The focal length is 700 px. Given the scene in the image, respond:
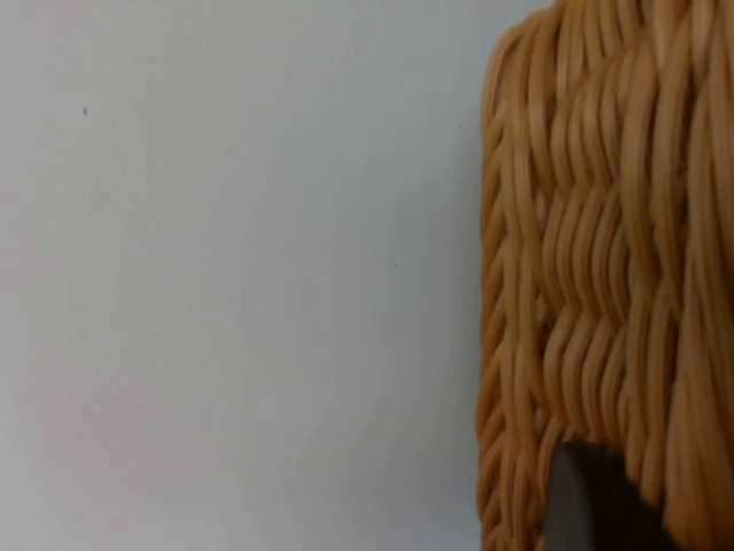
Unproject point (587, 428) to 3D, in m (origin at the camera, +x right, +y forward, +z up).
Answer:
(0.035, 0.116, -0.023)

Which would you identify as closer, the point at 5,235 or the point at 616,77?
the point at 616,77

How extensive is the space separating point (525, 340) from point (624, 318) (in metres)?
0.026

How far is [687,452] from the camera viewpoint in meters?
0.085

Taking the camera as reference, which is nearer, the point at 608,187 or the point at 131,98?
the point at 608,187

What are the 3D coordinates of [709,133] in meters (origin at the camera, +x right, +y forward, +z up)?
(0.041, 0.086, 0.019)

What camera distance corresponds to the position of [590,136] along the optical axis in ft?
0.361

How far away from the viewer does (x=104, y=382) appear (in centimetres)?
18.5

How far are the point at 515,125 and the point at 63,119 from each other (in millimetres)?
109

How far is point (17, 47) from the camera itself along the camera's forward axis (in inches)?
6.46

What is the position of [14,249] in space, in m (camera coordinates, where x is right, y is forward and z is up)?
(-0.085, 0.169, 0.009)

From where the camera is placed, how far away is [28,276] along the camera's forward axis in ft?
0.563

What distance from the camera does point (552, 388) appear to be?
0.123 m

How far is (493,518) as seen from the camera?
150mm

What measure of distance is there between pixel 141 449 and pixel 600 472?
0.431 ft

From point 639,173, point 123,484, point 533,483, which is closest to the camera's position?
point 639,173

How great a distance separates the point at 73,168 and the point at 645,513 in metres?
0.148

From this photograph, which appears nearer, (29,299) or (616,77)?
(616,77)

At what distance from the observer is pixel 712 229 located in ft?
0.276

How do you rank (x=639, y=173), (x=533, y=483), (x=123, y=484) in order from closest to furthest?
1. (x=639, y=173)
2. (x=533, y=483)
3. (x=123, y=484)

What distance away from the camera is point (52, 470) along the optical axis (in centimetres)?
18.0

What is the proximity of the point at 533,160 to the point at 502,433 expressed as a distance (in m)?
0.055

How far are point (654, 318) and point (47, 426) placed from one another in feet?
0.487
